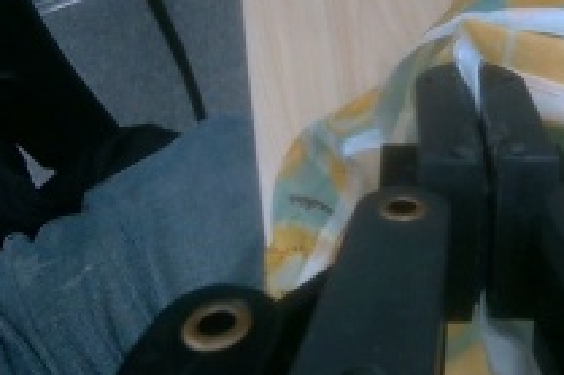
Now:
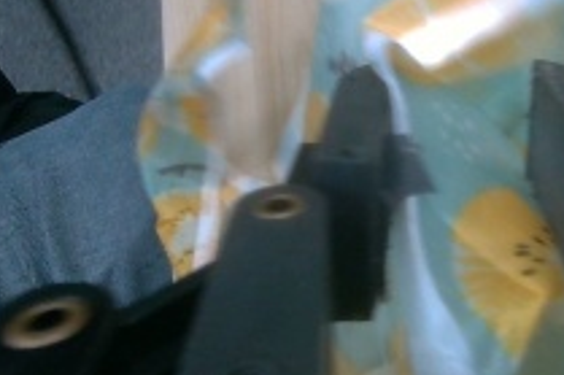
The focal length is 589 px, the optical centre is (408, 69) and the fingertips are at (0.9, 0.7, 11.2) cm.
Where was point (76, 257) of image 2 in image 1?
[180, 286]
